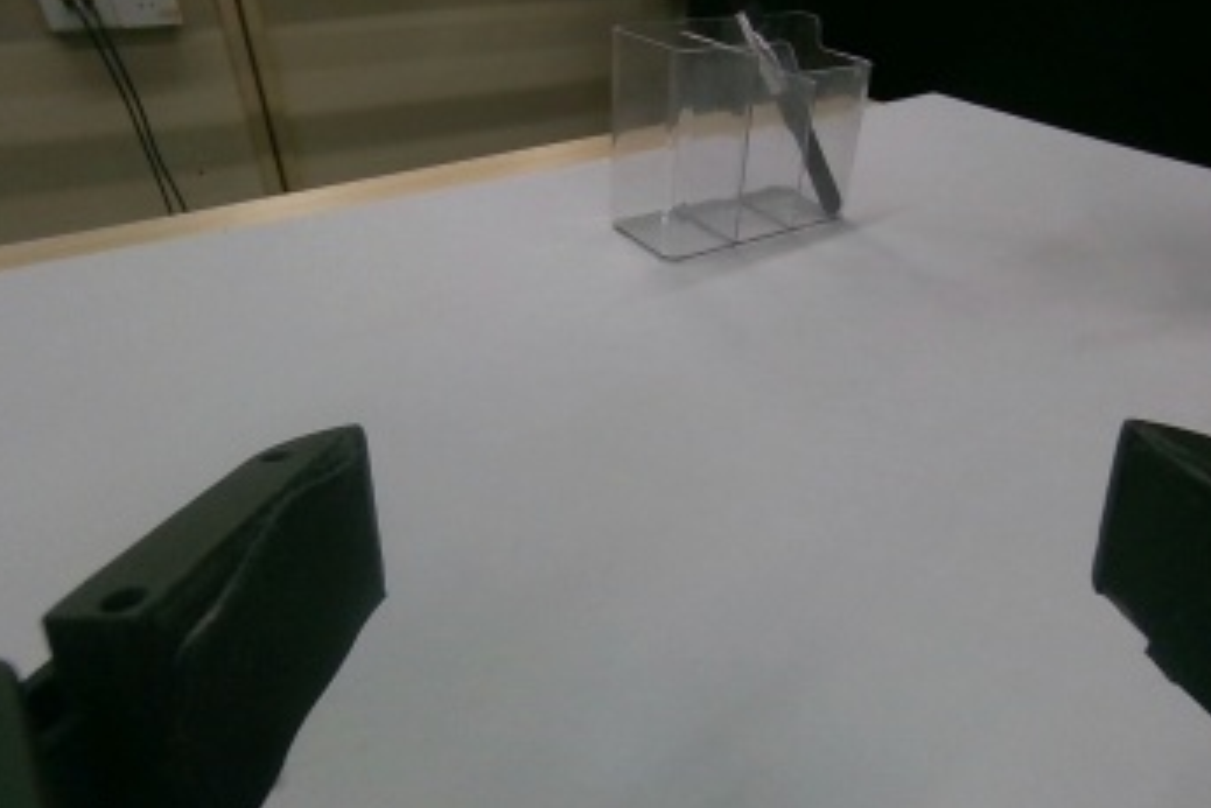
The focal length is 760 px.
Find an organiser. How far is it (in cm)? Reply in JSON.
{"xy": [736, 96], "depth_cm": 34.9}
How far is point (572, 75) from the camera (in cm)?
168.4
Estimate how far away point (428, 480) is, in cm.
24.4
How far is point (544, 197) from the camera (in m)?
0.444
